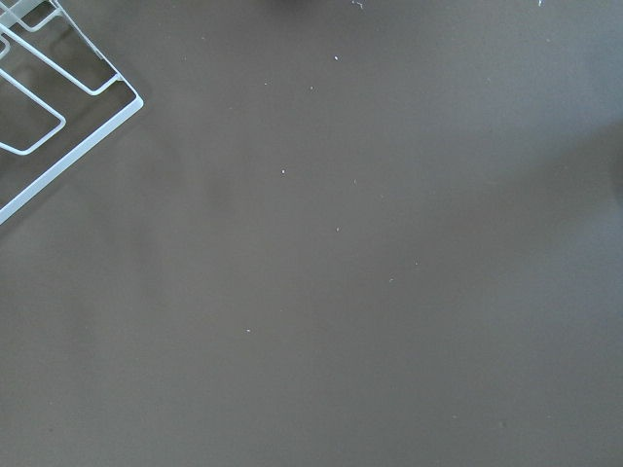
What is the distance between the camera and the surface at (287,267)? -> approx. 36.5 cm
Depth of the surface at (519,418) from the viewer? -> approx. 36.1 cm
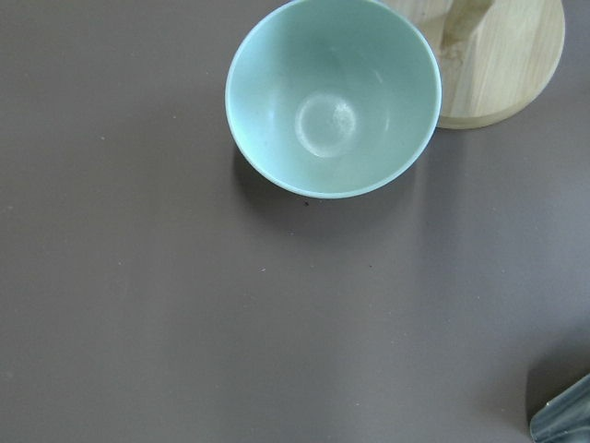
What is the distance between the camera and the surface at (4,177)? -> approx. 34.0 cm
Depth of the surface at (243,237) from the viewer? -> approx. 32.1 cm
